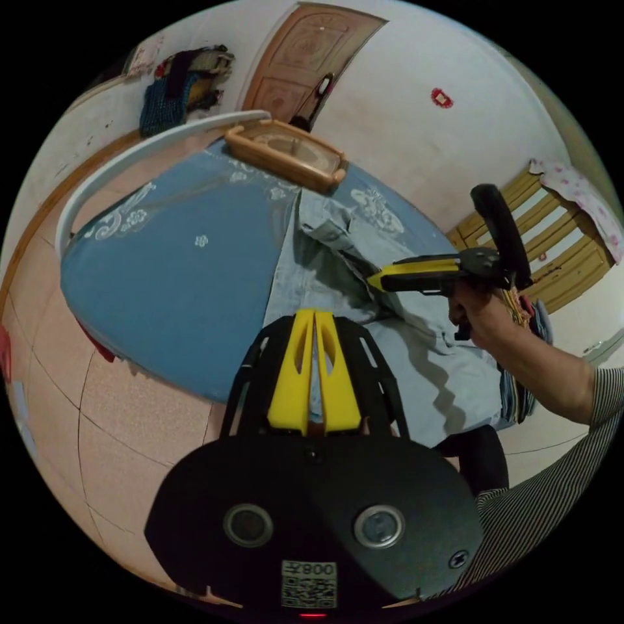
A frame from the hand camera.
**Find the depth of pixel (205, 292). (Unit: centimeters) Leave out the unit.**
26.9

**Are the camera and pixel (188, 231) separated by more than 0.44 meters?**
no

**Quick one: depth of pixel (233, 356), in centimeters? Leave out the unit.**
25.9

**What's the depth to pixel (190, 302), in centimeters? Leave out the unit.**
25.3

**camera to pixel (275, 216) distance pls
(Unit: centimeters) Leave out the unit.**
39.9

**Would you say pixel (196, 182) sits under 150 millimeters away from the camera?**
no

